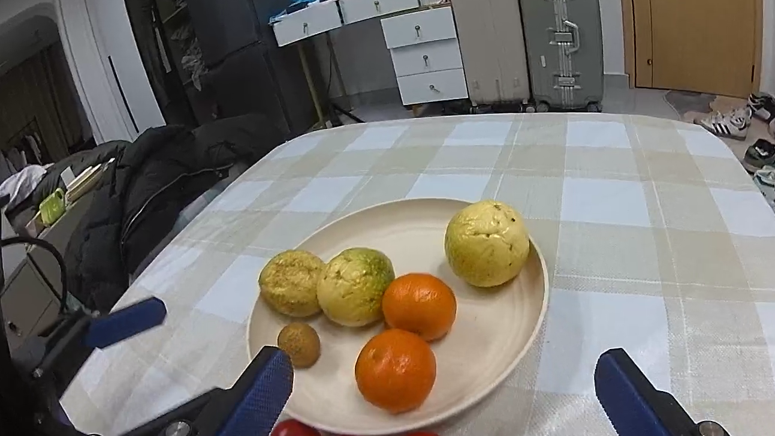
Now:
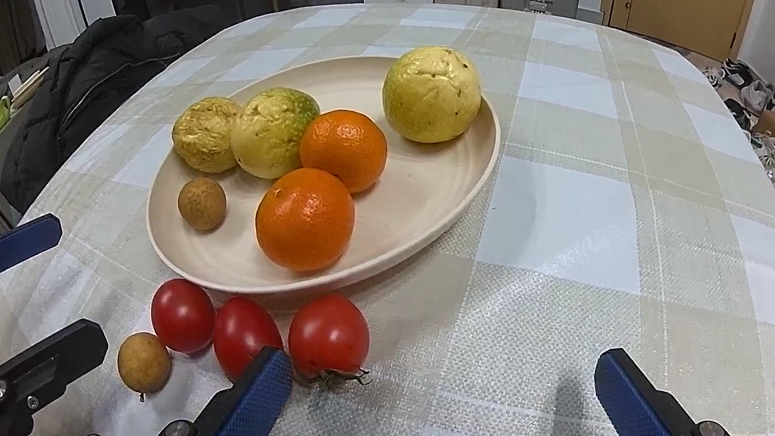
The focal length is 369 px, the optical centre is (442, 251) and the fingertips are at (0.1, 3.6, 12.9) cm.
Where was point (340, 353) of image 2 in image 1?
out of view
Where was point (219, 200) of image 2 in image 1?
[314, 340]
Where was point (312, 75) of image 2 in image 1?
[377, 216]
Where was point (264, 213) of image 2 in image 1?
[363, 371]
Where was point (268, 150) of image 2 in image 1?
[354, 308]
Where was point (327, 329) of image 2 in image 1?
out of view
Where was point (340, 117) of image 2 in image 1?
[415, 282]
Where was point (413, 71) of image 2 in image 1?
[470, 232]
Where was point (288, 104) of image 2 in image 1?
[366, 268]
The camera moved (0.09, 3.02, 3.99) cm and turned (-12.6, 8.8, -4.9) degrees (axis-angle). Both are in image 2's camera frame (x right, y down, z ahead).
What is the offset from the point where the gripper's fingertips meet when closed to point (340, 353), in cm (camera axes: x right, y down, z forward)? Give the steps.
In image 1: out of view, so can't triangulate
Depth by eye ≈ 11.2 cm
Right of the camera ≈ -3.3 cm
Down from the camera ≈ 3.3 cm
From the fingertips = (right, down, depth) − fingertips = (-3.3, 3.3, 11.2) − (0.1, 3.6, 12.9) = (-3.4, -0.3, -1.7) cm
Between the fingers? maybe
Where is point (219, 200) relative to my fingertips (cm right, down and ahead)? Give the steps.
In image 1: (314, 340)
Lens distortion: too large to triangulate
Depth by eye ≈ 15.9 cm
Right of the camera ≈ -11.2 cm
Down from the camera ≈ -2.5 cm
From the fingertips = (right, down, depth) − fingertips = (-11.2, -2.5, 15.9) − (0.1, 3.6, 12.9) = (-11.3, -6.1, 3.0) cm
Between the fingers? no
